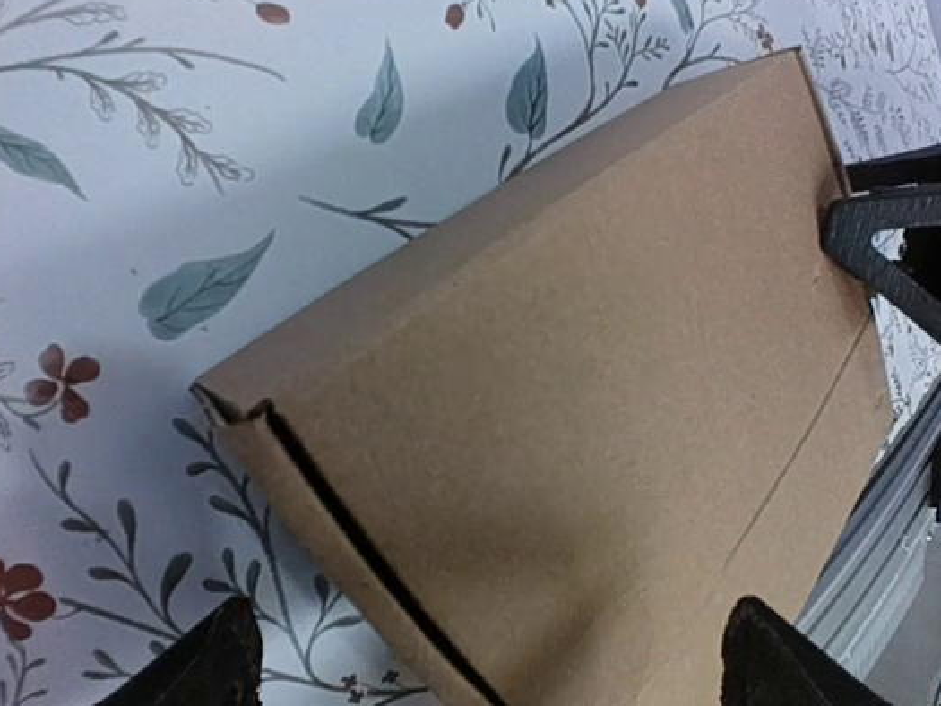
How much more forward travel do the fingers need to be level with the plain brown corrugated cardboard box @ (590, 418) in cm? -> 2.4 centimeters
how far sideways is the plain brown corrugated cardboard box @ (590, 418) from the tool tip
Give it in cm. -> right: 1.7 centimeters
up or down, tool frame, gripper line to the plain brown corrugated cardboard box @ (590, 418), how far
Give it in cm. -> up: 2.9 centimeters
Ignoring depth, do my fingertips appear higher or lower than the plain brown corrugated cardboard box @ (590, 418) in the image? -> lower
